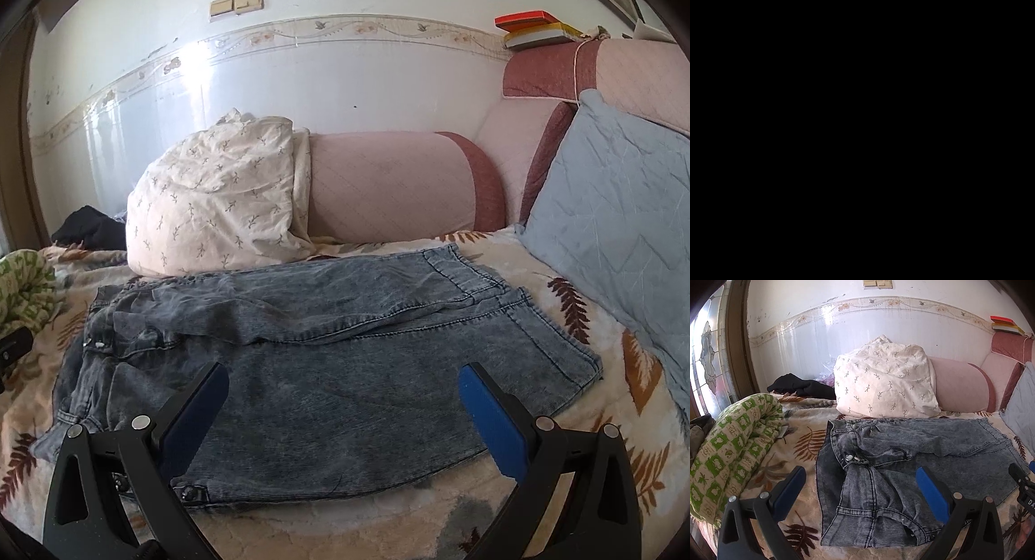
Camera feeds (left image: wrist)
Prompt: Distance between the point at x=261, y=443 and the point at x=489, y=107 please
(in centimetres)
Response: approximately 96.6 cm

Prompt: What's the distance from my viewpoint to the point at x=261, y=443, in centimetres?
Response: approximately 18.3 cm

Prompt: Please tell me the depth of the point at x=489, y=107 as seen from the camera. (in centimetres)
Response: approximately 65.2 cm

Prompt: I want to know how far the point at x=326, y=167 is from the camera. (in centimetres)
Response: approximately 49.6 cm

Prompt: closer to camera: the point at x=224, y=452 or the point at x=360, y=59?
Response: the point at x=224, y=452

Prompt: Estimate the distance between the camera and the point at x=501, y=186. (in centimetres)
Response: approximately 53.5 cm

